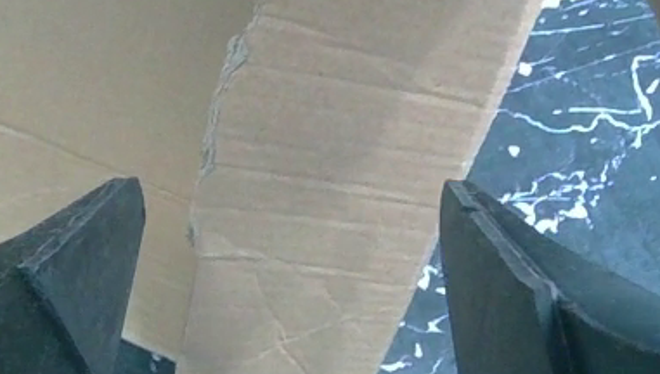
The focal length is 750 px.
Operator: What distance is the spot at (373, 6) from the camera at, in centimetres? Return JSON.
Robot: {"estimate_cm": 16.2}
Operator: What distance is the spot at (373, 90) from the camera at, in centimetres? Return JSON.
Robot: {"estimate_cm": 17.1}
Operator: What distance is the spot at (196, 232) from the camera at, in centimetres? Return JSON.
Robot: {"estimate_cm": 18.1}
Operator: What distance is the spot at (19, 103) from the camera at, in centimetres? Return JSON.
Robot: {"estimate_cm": 29.3}
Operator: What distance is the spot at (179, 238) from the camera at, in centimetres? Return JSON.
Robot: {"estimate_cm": 28.5}
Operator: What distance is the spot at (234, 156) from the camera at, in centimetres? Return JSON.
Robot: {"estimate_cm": 17.2}
